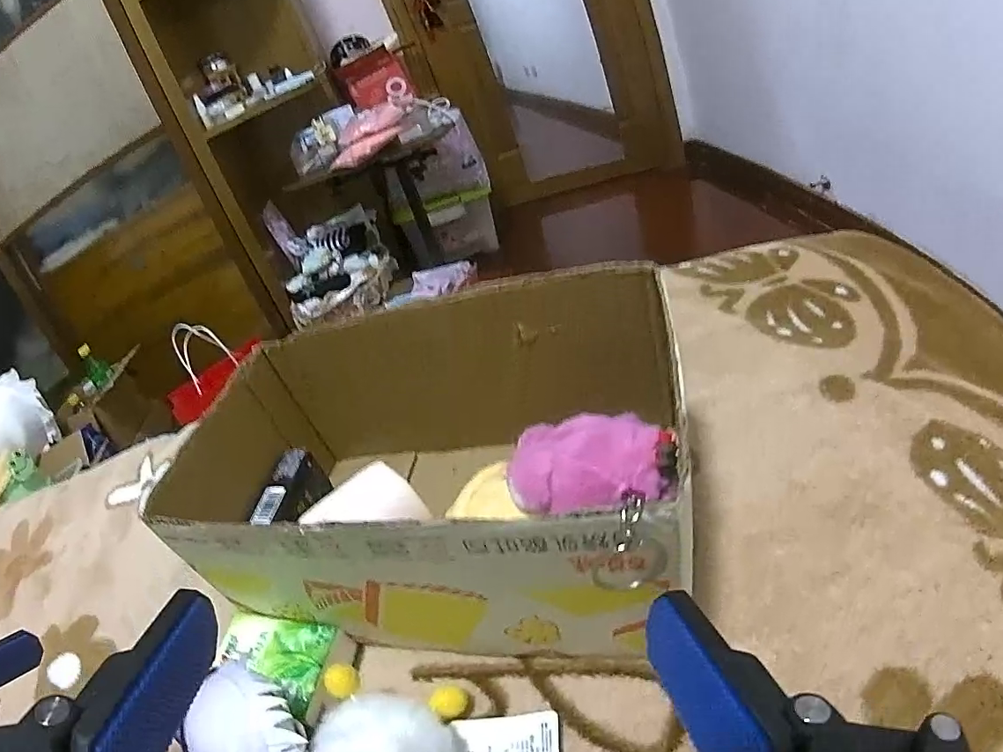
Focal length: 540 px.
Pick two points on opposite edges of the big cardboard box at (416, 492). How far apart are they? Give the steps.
Actual size ≈ 17.7 cm
Edge pixels: (407, 306), (424, 648)
Apparent size = √((424 − 407)² + (648 − 306)²) = 342 px
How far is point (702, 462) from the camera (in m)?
0.272
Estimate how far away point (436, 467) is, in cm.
35.1
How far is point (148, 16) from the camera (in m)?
0.847
